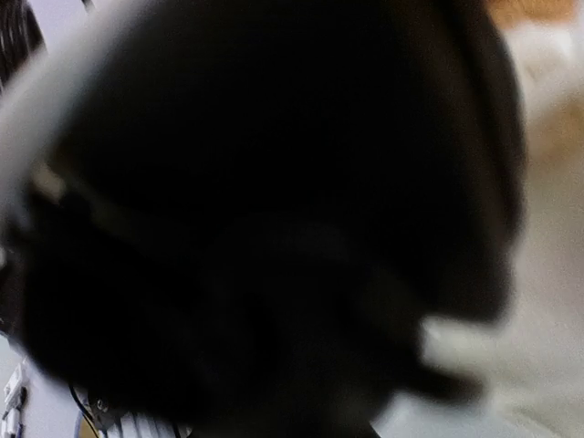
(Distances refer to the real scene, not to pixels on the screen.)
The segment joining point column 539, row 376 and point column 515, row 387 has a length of 1.3 centimetres.
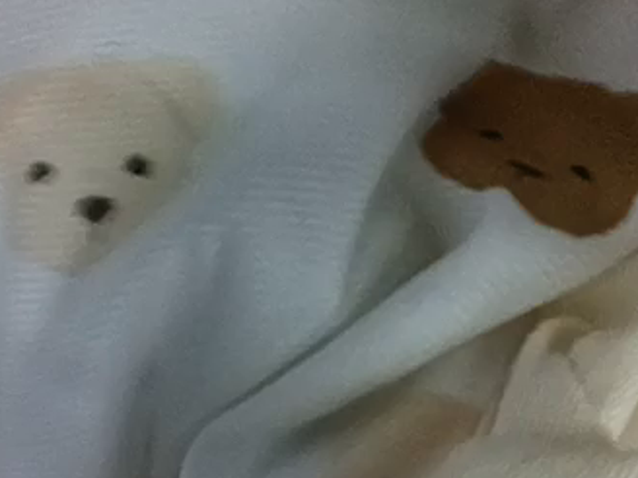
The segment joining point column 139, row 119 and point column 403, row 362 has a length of 4.6 centimetres.
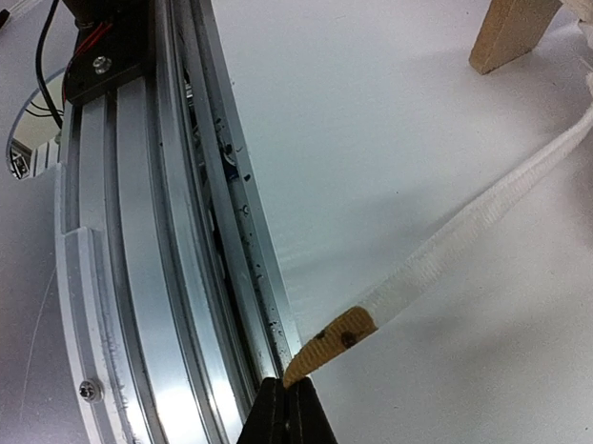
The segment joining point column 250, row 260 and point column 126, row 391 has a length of 8.9 centimetres.
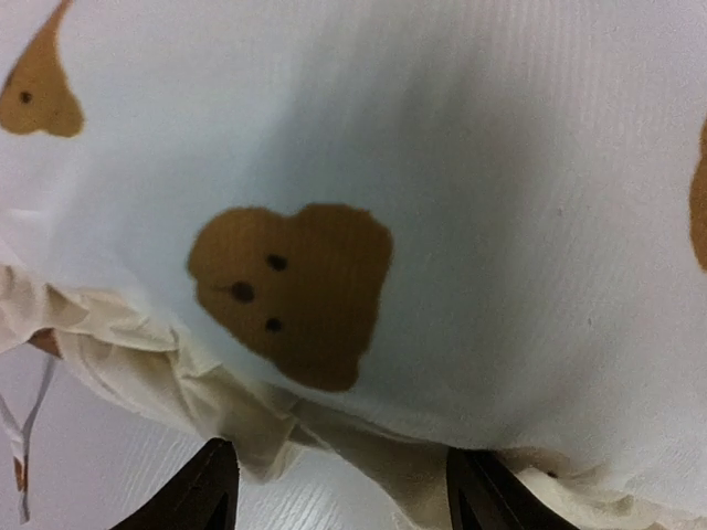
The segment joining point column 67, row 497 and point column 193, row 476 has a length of 24.5 centimetres.
